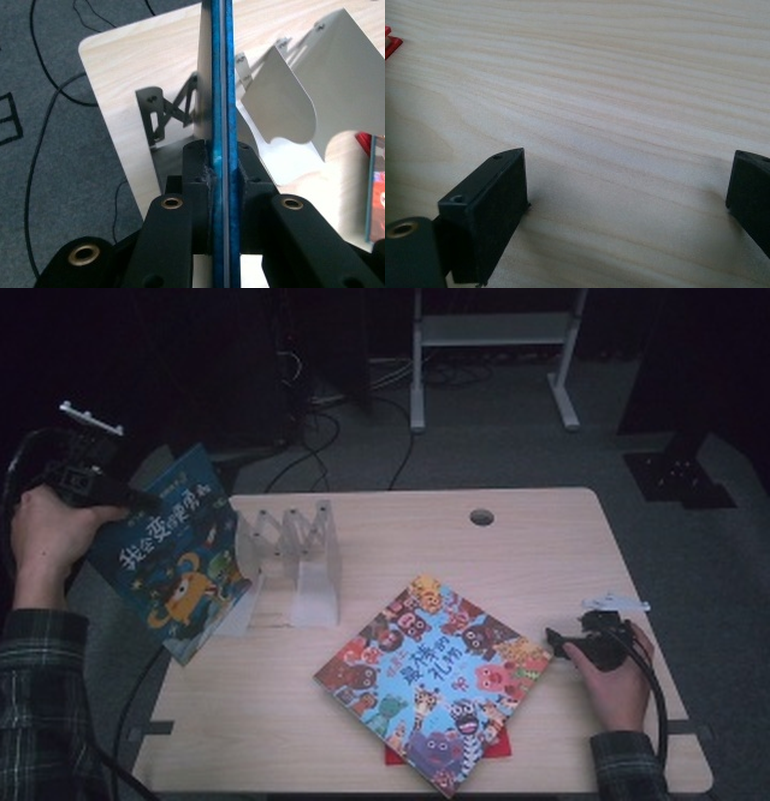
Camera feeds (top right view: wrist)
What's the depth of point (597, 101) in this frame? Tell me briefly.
Along the camera's viewing axis, point (597, 101) is 12.6 cm out.
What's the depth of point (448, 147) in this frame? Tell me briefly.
Along the camera's viewing axis, point (448, 147) is 12.0 cm out.
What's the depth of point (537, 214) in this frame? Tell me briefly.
Along the camera's viewing axis, point (537, 214) is 10.1 cm out.
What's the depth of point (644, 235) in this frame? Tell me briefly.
Along the camera's viewing axis, point (644, 235) is 9.4 cm out.
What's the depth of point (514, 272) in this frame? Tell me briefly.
Along the camera's viewing axis, point (514, 272) is 9.2 cm out.
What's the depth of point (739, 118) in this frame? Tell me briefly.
Along the camera's viewing axis, point (739, 118) is 11.5 cm out.
